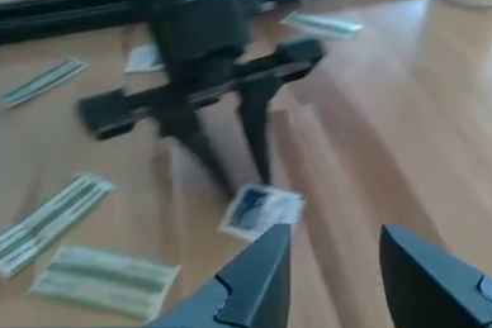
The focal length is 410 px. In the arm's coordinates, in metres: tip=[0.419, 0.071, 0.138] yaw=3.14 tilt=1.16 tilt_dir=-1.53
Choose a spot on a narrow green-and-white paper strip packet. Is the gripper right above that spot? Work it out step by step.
Narrow green-and-white paper strip packet: at (100, 280)
Spot straight below the gripper: below the image
Offset right in the image ≈ -0.154 m
Offset up in the image ≈ 0.074 m
Image right, in the arm's axes = (cos(yaw), sin(yaw)) = (cos(3.14), sin(3.14)) = (-1.000, 0.002)
Image up, in the arm's axes = (-sin(yaw), cos(yaw)) = (-0.002, -1.000)
Move = offset right · image right + offset up · image up = -0.154 · (-1.000, 0.002) + 0.074 · (-0.002, -1.000) = (0.154, -0.074) m
Target = tip + move = (0.419, 0.071) + (0.154, -0.074) = (0.573, -0.003) m
Distance to move = √(0.154² + (-0.074)²) = 0.171 m
Lined up (within 0.02 m)? 0.171 ≥ 0.02, so no
